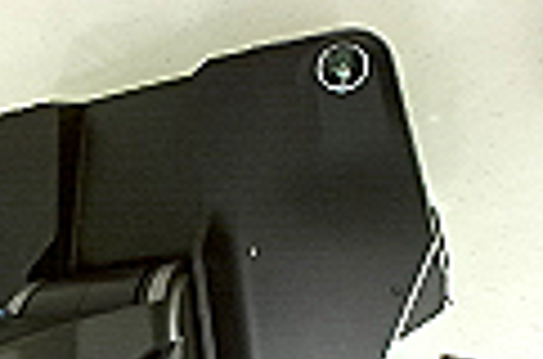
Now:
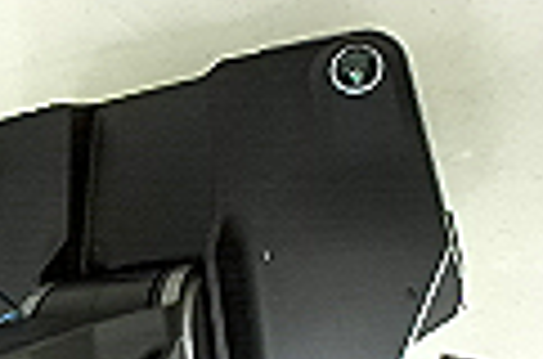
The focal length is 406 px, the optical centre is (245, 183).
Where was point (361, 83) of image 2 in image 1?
[347, 81]
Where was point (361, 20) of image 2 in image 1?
[349, 19]
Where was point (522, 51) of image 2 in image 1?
[508, 50]
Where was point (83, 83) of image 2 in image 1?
[68, 82]
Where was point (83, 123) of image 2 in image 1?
[71, 122]
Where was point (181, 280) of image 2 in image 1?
[168, 277]
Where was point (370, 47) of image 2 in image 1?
[357, 46]
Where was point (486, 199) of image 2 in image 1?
[473, 197]
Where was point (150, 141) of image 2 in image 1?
[138, 139]
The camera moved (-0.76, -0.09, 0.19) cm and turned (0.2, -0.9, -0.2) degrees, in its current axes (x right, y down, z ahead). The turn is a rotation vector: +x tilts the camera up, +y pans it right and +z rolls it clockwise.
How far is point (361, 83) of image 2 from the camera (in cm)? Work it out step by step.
Match in image 1: (347, 81)
Lens distortion: small
Without the rotation = (347, 81) rotated by (-0.2, 0.9, 0.2) degrees = (354, 82)
Parallax in x = 354 - 361 = -7 px, too small to triangulate
Depth ≈ 42.4 cm
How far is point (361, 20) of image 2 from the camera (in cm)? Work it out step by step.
Match in image 1: (349, 19)
Lens distortion: small
Without the rotation = (349, 19) rotated by (-0.2, 0.9, 0.2) degrees = (356, 20)
Parallax in x = 356 - 361 = -5 px, too small to triangulate
Depth ≈ 72.0 cm
